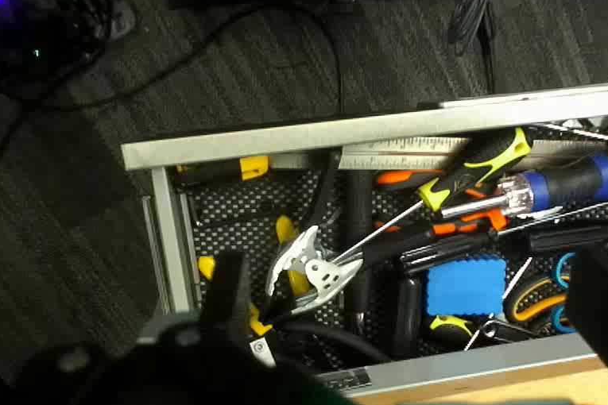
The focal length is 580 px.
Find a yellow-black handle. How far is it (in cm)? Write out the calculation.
Pixel: (491, 153)
Opposite edges: (420, 195), (525, 132)
Apparent size = √((525 - 420)² + (195 - 132)²) = 122 px
Physical size ≈ 9.8 cm
Depth = focal length · physical size / apparent size = 580 · 9.8 / 122 = 46.6 cm
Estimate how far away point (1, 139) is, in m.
1.211
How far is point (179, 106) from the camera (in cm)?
124.6
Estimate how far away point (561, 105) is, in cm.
46.0
